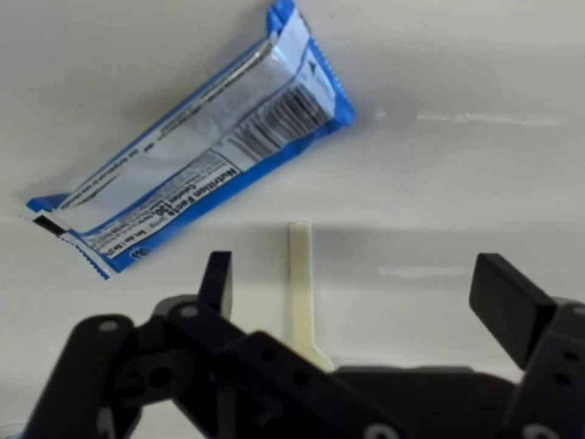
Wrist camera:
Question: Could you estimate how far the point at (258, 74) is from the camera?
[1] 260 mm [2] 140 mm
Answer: 2

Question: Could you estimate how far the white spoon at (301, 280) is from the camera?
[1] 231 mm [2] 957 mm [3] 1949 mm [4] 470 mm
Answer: 1

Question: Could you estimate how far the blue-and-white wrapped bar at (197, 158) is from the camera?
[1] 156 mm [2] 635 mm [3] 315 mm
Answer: 1

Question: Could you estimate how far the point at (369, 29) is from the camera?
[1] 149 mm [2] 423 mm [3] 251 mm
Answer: 1

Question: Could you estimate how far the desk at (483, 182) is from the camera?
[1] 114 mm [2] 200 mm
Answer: 2

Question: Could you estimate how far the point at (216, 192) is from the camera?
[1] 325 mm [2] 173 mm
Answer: 2

